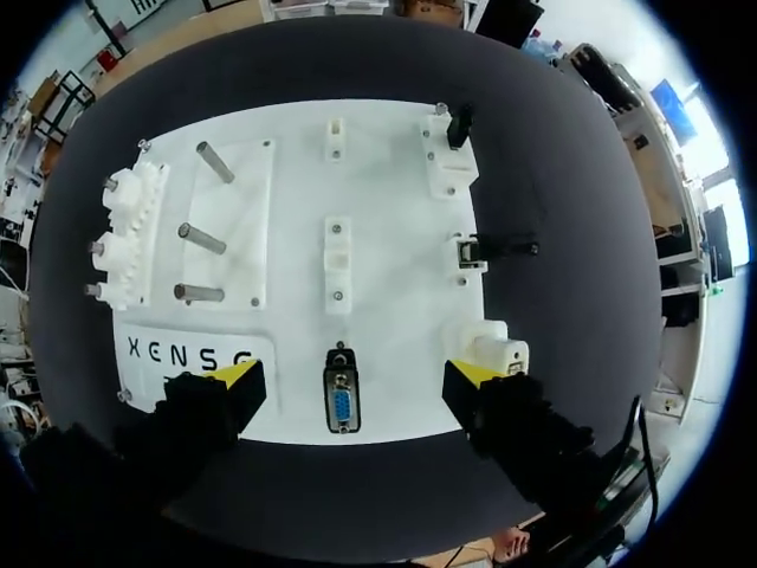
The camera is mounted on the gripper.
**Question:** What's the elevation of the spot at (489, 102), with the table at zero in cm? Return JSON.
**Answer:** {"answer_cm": 0.0}

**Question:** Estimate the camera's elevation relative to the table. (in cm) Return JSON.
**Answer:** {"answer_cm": 15.7}

